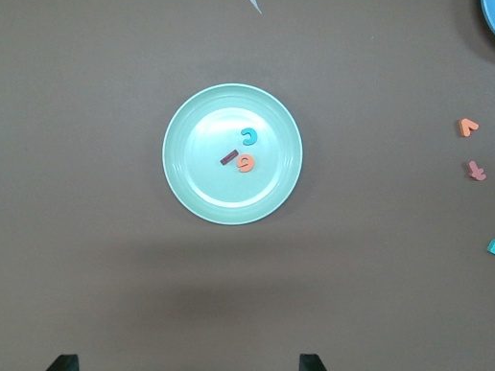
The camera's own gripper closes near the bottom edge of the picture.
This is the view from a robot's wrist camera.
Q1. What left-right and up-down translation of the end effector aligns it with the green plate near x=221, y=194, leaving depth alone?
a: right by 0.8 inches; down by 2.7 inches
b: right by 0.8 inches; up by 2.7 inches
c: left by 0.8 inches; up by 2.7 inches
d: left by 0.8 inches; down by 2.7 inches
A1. b

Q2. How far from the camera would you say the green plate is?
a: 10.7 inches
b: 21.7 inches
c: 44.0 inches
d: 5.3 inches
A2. b

